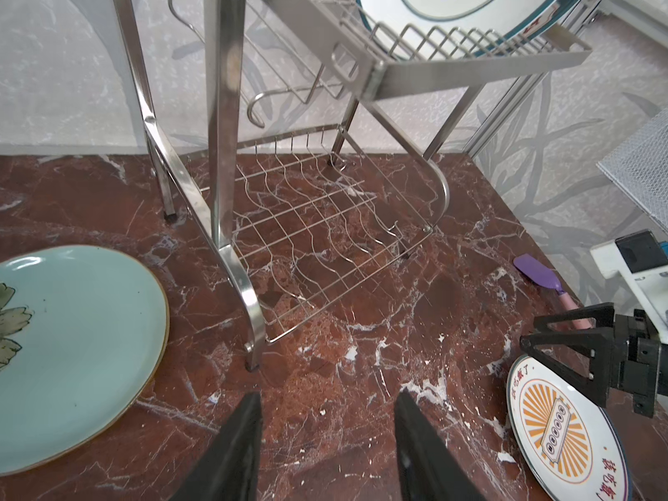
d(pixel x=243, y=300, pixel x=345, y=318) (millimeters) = 212
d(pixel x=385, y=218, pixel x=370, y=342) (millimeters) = 237
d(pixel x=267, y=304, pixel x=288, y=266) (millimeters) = 66
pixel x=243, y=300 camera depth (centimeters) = 22
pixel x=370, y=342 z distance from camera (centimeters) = 40
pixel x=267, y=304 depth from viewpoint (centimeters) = 38
